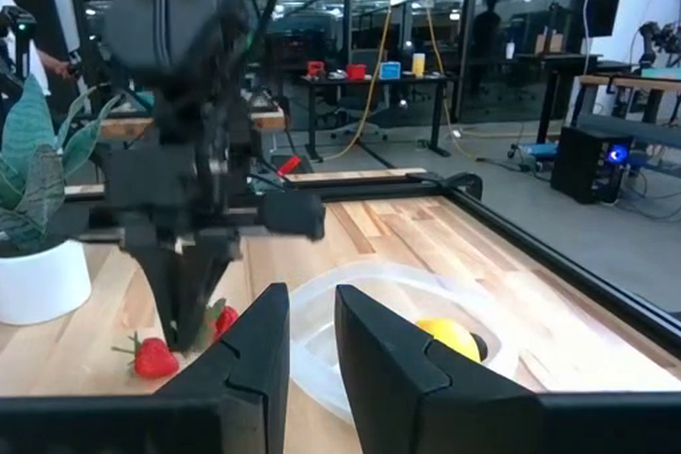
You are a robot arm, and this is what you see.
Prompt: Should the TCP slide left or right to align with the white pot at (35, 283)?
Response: left

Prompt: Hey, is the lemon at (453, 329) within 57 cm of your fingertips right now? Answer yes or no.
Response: Yes.

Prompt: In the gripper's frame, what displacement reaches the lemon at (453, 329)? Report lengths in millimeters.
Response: right 121, down 133, forward 189

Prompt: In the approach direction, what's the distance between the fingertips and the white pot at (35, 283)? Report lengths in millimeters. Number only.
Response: 278

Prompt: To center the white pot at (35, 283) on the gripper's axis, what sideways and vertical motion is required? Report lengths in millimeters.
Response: left 251, down 142

